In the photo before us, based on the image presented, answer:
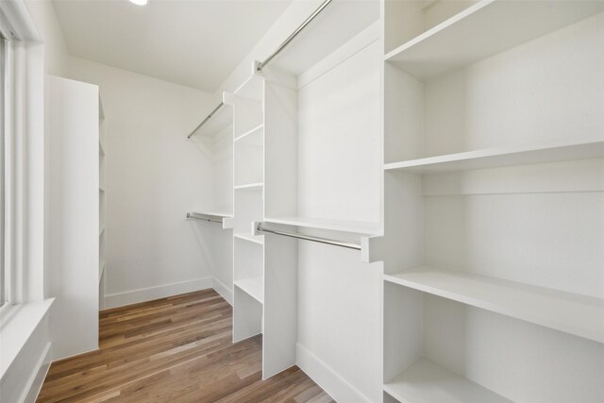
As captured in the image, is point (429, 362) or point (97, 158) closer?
point (429, 362)

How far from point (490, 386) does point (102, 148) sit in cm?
339

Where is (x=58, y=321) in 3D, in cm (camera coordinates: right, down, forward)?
(-187, 92, 193)

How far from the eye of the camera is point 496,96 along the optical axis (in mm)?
889

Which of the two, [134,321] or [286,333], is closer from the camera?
[286,333]

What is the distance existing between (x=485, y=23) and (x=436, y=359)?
1199 millimetres

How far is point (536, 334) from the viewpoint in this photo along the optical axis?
801mm

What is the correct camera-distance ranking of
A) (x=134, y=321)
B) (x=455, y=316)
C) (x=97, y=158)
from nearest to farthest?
(x=455, y=316)
(x=97, y=158)
(x=134, y=321)

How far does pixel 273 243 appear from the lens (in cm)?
177

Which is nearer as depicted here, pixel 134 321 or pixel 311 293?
pixel 311 293

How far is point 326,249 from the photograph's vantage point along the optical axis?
65.4 inches

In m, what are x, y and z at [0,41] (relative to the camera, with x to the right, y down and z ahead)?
(-1.81, -0.96, 1.51)

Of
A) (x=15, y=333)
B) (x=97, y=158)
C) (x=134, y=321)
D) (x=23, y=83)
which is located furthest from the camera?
(x=134, y=321)

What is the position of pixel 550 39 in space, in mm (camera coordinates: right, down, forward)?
(772, -504, 783)

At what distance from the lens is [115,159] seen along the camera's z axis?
287 centimetres

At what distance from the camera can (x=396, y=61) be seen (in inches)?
36.6

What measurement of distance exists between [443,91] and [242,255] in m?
1.88

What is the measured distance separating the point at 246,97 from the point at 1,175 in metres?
1.65

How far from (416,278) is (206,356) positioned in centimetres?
185

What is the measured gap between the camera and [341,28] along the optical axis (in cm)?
136

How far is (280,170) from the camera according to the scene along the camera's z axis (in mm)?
1775

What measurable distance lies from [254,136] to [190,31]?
115 centimetres

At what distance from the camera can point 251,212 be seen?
2197mm
